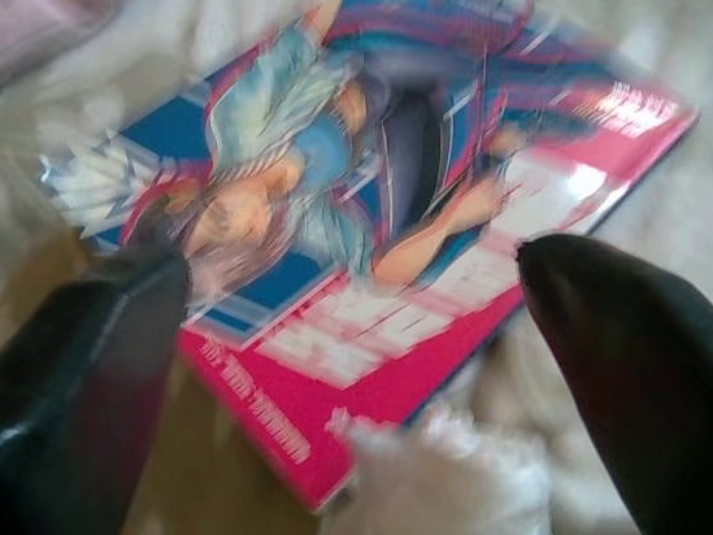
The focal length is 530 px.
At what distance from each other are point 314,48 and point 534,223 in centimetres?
11.9

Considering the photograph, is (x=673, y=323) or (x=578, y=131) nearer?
(x=673, y=323)

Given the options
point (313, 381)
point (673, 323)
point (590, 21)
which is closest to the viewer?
point (673, 323)

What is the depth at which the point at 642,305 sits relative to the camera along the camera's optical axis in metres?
0.07

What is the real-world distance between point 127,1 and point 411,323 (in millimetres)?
207

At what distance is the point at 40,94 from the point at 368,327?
0.18 meters

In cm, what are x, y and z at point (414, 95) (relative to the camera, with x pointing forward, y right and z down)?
(21.9, 2.4, -7.2)

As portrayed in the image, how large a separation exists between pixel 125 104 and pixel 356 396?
0.548 feet

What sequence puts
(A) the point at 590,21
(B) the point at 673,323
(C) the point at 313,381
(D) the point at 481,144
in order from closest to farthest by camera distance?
(B) the point at 673,323 < (C) the point at 313,381 < (D) the point at 481,144 < (A) the point at 590,21

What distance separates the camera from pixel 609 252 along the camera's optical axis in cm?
8.4

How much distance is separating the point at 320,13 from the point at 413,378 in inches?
6.53

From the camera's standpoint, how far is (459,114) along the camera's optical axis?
0.22 metres

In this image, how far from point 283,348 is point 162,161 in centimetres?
8.9

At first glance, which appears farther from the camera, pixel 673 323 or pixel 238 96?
pixel 238 96

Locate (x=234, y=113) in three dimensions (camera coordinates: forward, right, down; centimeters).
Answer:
(21.2, -5.0, -6.2)

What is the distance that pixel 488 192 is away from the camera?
0.20 m

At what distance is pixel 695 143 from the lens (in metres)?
0.22

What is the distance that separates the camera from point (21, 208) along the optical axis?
8.47 inches

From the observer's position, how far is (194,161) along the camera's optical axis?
0.665ft

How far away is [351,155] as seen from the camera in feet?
0.68

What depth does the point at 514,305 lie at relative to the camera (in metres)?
0.18

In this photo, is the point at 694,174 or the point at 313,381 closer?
the point at 313,381

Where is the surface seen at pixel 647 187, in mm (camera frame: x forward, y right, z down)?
(208, 116, -32)
